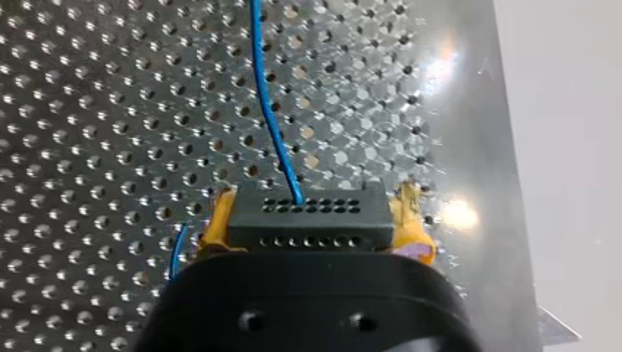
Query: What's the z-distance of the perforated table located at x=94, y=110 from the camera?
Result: I'd say 29.1cm.
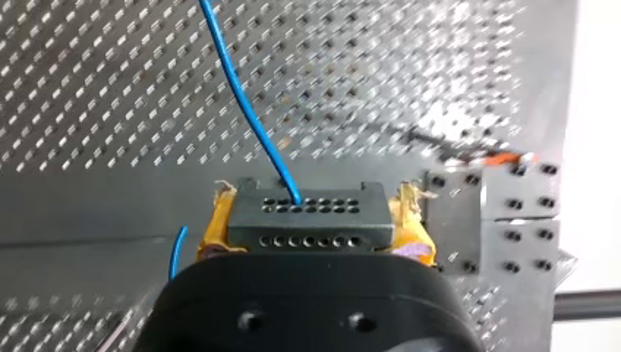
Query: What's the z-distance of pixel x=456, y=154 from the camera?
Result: I'd say 39.4cm.
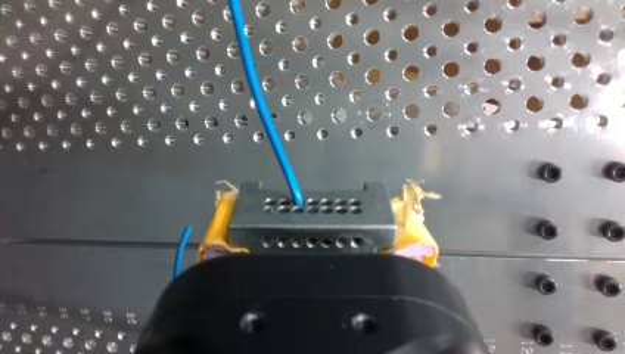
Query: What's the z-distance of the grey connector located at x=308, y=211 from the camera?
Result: I'd say 11.7cm.
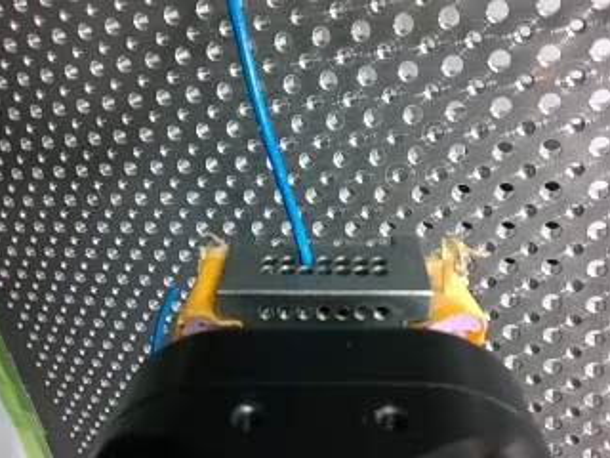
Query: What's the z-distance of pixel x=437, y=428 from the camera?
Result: I'd say 7.4cm.
